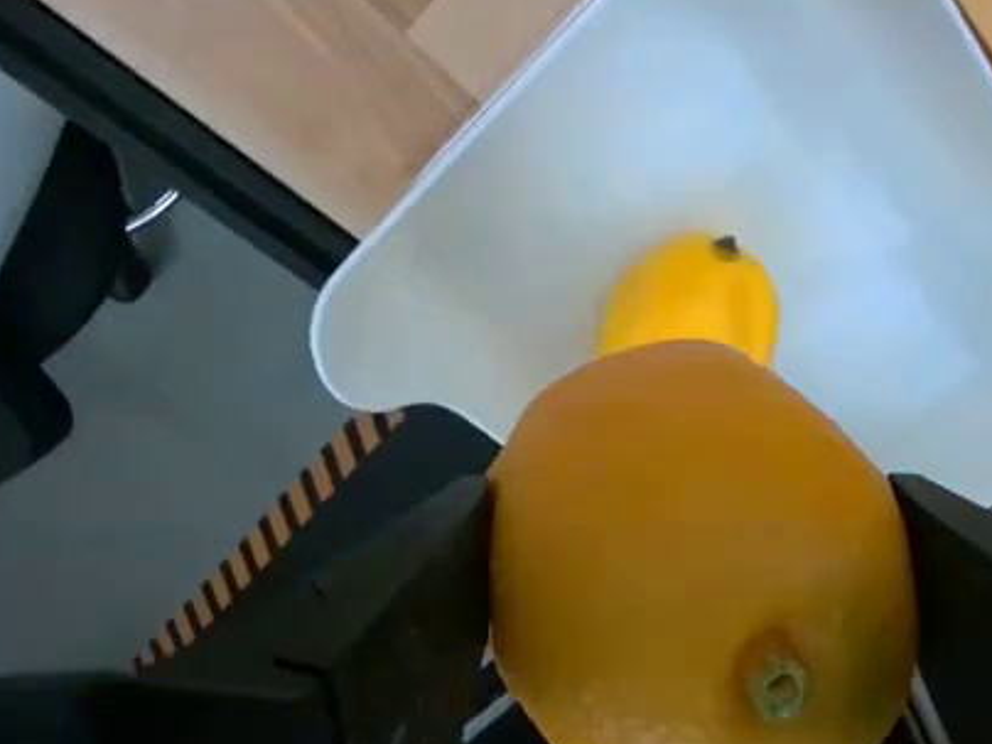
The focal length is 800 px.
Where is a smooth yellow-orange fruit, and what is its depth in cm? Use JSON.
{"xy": [708, 607], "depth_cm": 8.2}
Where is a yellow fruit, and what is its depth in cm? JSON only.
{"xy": [696, 290], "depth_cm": 20.6}
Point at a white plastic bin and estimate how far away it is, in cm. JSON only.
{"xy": [762, 101], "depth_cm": 21.7}
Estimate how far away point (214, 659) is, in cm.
6.0
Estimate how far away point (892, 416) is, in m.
0.28
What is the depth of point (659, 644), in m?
0.08
